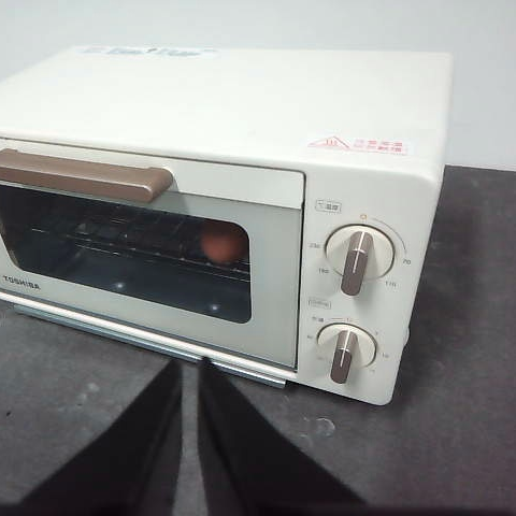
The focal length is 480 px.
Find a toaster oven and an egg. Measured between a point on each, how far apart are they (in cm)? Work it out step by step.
Toaster oven: pixel (227, 206), depth ≈ 29.3 cm
Egg: pixel (223, 239), depth ≈ 33.5 cm
Gap across the image ≈ 1.8 cm
Depth gap = 33.5 - 29.3 = 4.2 cm
Total distance = √(gap across the image² + depth gap²) = √(1.8² + 4.2²) = 4.6 cm
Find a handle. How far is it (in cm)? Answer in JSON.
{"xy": [129, 183], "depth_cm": 28.2}
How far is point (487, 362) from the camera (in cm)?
38.8
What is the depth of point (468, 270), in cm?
47.8
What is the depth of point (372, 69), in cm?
35.8
